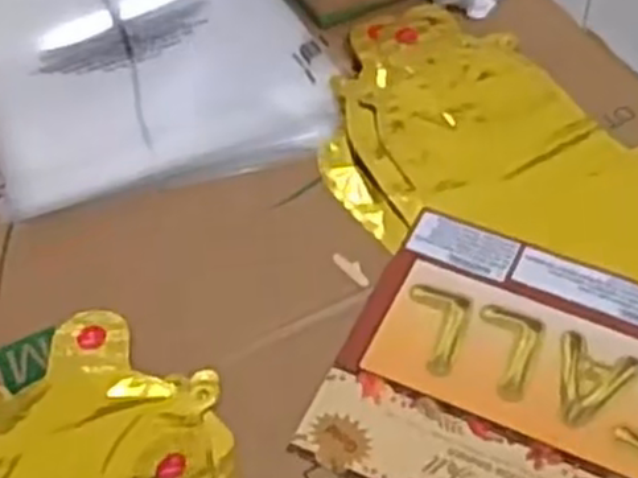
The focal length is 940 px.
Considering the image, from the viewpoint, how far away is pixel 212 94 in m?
0.742

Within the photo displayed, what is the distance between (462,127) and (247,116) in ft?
0.767

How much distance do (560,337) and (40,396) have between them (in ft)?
0.871

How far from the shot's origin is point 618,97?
1.922 ft

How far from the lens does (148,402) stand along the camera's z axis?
46.7cm

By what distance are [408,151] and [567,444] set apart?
205 millimetres

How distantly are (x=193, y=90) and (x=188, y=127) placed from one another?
2.9 centimetres

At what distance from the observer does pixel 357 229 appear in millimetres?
535

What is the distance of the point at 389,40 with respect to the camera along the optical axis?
617mm

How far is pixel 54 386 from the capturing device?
47.6cm

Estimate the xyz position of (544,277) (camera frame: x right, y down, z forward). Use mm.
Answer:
(120, 21, 500)

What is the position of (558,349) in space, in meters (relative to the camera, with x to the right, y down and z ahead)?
(0.121, 0.056, 0.473)

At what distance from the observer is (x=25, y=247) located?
0.545 m

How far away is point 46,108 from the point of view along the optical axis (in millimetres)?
645

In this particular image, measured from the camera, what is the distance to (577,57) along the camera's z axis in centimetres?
61.3

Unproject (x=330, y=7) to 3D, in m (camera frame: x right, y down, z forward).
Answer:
(0.008, -0.154, 0.632)
